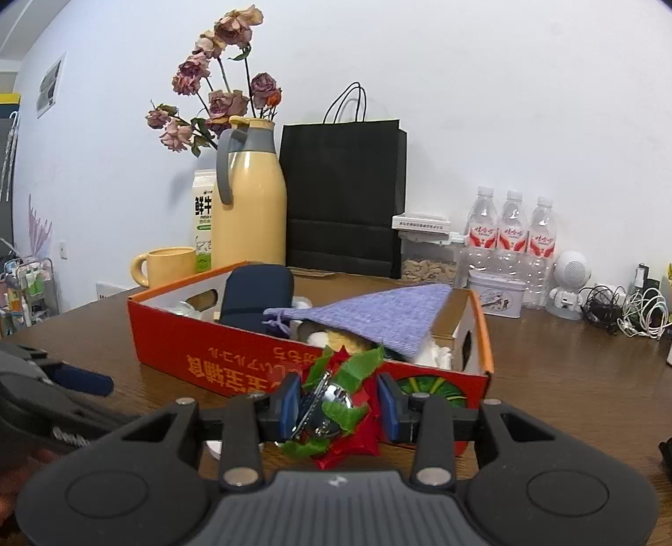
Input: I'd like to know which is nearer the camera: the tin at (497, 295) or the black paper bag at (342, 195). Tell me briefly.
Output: That would be the tin.
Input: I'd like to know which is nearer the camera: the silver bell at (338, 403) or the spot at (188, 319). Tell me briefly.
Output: That would be the silver bell at (338, 403).
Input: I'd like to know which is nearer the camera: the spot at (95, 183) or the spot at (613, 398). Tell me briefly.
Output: That would be the spot at (613, 398).
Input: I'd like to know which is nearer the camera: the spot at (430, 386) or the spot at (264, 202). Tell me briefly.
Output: That would be the spot at (430, 386).
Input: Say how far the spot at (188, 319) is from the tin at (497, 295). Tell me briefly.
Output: Roughly 47.5cm in a straight line.
